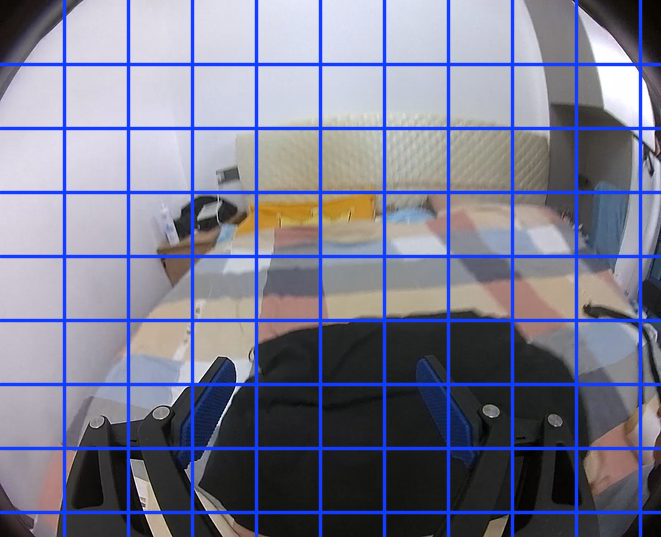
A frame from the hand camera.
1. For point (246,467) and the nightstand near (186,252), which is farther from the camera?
the nightstand near (186,252)
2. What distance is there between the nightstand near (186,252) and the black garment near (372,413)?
around 123.7 centimeters
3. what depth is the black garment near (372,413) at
around 22.2 centimeters
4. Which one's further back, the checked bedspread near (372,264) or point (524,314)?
the checked bedspread near (372,264)
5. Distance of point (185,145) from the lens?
around 121.7 centimeters
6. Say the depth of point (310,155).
around 112.4 centimeters
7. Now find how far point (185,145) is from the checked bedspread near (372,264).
around 137.8 centimeters
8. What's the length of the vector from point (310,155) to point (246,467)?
around 124.1 centimeters
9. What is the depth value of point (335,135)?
around 105.8 centimeters
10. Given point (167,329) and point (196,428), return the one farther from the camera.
point (167,329)
